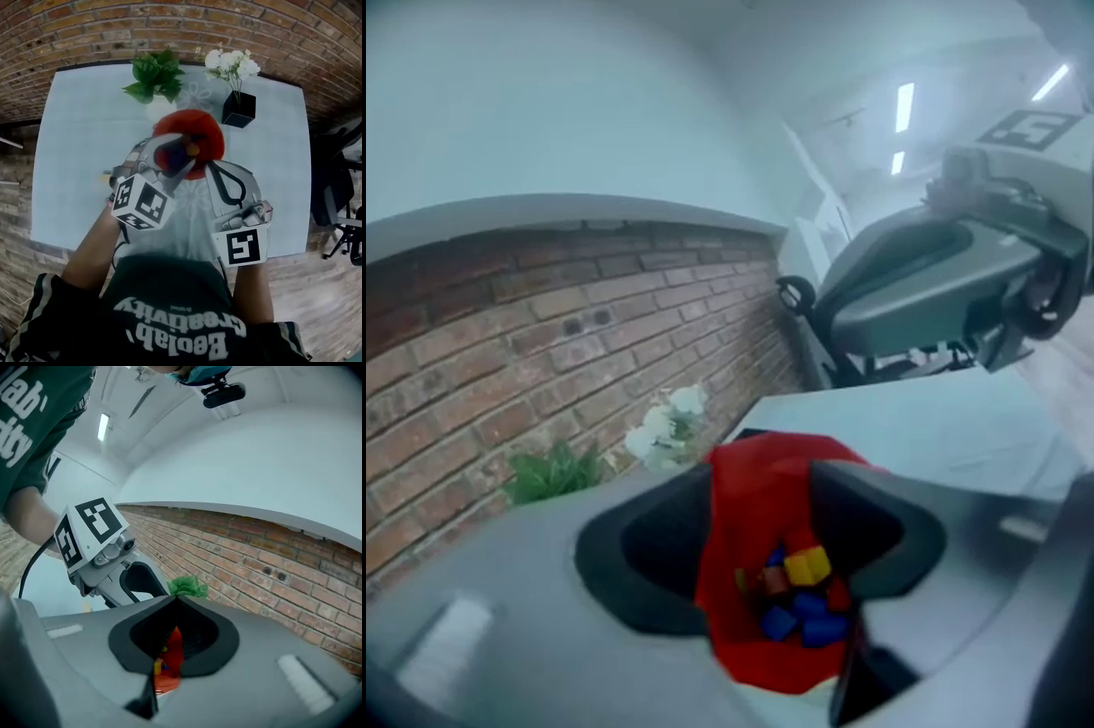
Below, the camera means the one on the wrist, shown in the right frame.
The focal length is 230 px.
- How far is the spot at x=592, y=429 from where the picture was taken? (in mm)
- 448 millimetres.
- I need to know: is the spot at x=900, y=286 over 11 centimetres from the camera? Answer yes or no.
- No.
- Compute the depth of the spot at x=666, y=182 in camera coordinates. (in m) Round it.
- 0.52 metres.
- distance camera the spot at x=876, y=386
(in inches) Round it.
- 24 inches.
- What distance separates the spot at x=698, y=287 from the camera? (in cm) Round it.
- 76 centimetres.
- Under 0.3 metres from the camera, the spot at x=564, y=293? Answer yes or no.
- No.
